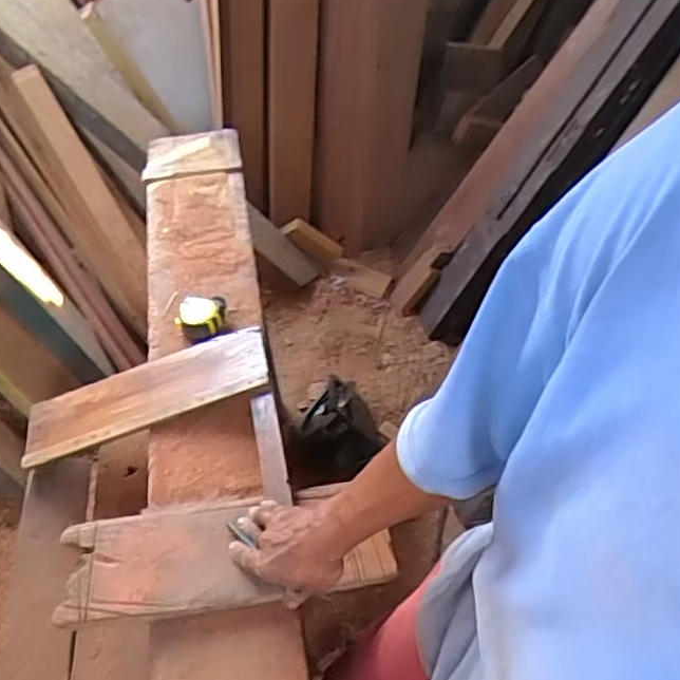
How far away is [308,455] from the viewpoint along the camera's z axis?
4.550ft

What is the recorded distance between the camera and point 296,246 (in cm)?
175.9

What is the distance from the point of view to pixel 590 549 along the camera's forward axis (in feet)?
1.01

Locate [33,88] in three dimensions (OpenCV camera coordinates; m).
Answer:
(-0.612, -0.497, 1.246)

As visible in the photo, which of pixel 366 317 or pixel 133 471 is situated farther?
pixel 366 317

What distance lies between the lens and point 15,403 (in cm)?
115.4

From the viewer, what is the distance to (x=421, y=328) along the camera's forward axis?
177.6 cm

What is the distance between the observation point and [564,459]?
31.8 centimetres

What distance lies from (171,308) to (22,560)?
0.44 m

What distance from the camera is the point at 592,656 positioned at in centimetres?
31.3

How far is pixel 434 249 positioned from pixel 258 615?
120.6 cm

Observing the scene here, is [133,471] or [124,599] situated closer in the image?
[124,599]

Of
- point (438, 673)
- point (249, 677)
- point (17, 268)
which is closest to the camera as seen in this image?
point (438, 673)

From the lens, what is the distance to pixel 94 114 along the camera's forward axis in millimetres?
1351

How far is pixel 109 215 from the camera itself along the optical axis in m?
1.38

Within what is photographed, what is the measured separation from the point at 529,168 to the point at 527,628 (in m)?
1.26

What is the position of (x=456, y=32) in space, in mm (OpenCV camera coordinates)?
(392, -1061, 2336)

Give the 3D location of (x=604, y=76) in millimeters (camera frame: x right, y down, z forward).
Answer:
(505, -506, 1329)

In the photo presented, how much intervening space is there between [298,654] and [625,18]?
1265 millimetres

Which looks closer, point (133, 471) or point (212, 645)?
point (212, 645)

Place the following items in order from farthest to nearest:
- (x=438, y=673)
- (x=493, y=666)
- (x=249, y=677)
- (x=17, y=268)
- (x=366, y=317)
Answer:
(x=366, y=317) → (x=17, y=268) → (x=249, y=677) → (x=438, y=673) → (x=493, y=666)

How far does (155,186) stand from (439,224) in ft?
2.73

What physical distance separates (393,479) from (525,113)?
1.27m
